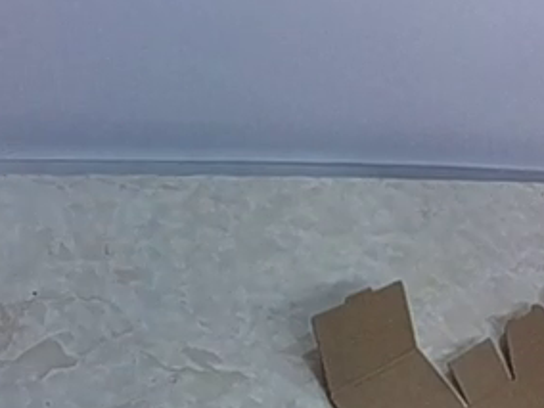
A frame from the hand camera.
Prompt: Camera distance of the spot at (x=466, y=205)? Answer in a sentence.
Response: In this image, the depth of the spot at (x=466, y=205) is roughly 70.8 centimeters.

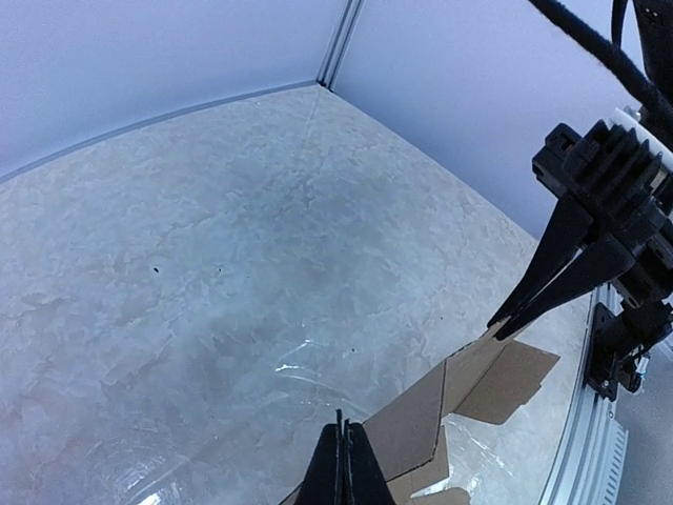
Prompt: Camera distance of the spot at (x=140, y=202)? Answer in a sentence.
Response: In this image, the depth of the spot at (x=140, y=202) is roughly 39.0 centimeters.

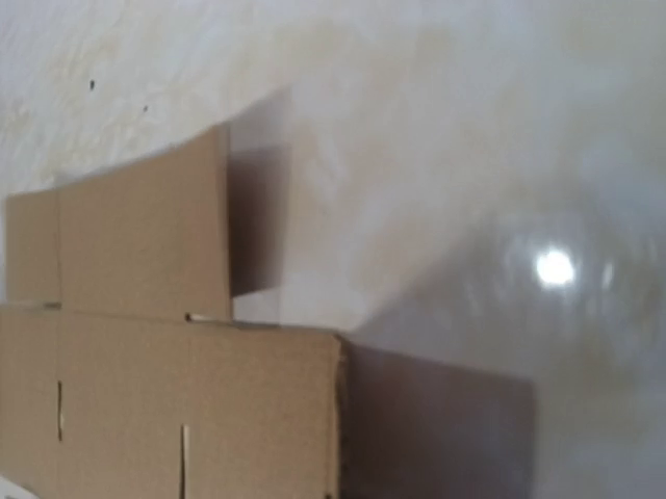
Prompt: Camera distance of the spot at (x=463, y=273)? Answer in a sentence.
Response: In this image, the depth of the spot at (x=463, y=273) is roughly 11.6 centimeters.

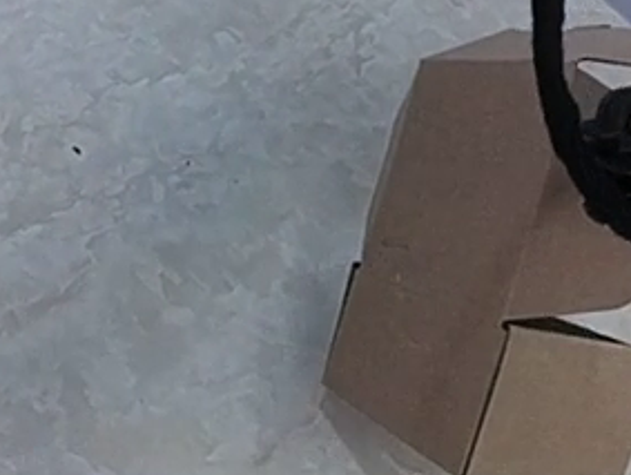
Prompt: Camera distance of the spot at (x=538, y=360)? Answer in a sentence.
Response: In this image, the depth of the spot at (x=538, y=360) is roughly 27.7 centimeters.

